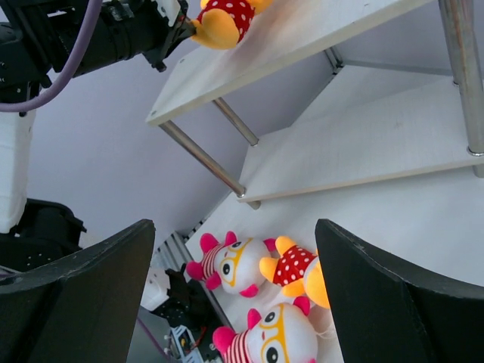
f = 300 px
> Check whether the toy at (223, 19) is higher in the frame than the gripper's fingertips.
Yes.
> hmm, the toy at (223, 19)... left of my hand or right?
Left.
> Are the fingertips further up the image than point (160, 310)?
Yes.
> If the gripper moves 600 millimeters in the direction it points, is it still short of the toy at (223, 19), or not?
No.
